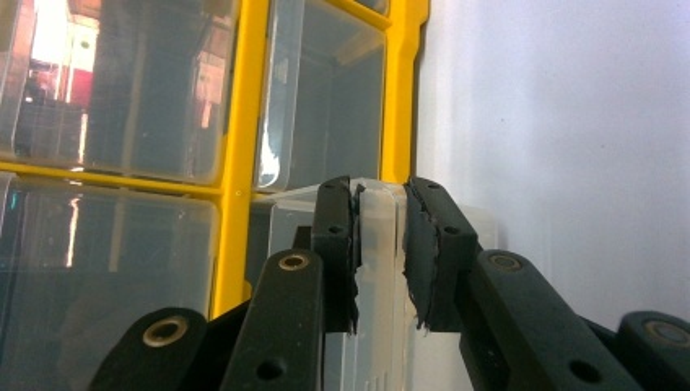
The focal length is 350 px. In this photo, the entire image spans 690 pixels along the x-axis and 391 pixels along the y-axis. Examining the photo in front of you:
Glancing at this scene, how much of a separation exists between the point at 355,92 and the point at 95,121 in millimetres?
132

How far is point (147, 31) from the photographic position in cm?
14.8

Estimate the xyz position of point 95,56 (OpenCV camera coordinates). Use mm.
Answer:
(-97, -54, 136)

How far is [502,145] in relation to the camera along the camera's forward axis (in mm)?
181

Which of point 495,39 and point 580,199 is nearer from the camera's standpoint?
point 580,199

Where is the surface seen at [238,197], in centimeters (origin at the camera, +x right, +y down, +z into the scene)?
(-4.8, 0.1, 16.0)

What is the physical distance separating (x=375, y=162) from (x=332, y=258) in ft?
0.486

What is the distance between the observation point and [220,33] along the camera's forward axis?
0.544 feet

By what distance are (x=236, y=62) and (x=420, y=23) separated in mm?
129

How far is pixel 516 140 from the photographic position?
0.575 feet

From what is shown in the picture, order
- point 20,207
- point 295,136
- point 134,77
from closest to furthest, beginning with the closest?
point 20,207 < point 134,77 < point 295,136

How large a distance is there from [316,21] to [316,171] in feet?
0.274

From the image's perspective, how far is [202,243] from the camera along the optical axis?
15.5 centimetres

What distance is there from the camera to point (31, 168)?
121 mm

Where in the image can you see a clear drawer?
(378,212)

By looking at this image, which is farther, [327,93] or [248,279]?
[327,93]

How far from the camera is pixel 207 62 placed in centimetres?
16.2

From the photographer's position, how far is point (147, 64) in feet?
0.483
